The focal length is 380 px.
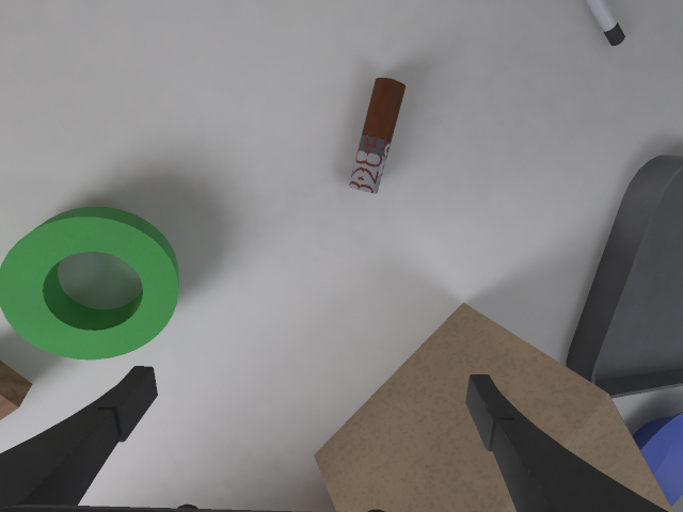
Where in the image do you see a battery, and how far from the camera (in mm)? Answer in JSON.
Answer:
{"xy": [377, 134], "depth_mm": 171}

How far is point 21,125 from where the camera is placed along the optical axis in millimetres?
135

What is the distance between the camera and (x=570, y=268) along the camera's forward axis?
271 millimetres

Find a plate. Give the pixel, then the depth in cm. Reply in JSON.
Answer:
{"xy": [664, 452], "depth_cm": 42.0}

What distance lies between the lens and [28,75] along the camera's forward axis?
13.1 cm

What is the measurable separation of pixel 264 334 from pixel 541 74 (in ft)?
0.681

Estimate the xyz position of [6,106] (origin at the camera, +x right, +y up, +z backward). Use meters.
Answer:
(-0.116, 0.052, -0.132)

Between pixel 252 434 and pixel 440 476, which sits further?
pixel 252 434

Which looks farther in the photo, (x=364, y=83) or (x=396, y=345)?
(x=396, y=345)

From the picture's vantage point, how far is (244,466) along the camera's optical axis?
0.217 m

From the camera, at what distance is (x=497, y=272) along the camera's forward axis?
24.5 centimetres

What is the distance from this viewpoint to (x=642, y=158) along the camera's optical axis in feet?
0.866

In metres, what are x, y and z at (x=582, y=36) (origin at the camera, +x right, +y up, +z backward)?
(0.135, 0.123, -0.213)

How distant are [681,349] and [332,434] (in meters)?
0.356

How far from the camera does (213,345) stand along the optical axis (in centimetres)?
18.7

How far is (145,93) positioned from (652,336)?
42.1cm

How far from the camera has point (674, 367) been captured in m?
0.370

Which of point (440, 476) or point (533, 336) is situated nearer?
point (440, 476)

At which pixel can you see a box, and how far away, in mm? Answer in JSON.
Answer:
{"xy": [440, 441], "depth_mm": 190}

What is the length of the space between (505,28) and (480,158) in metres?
0.065
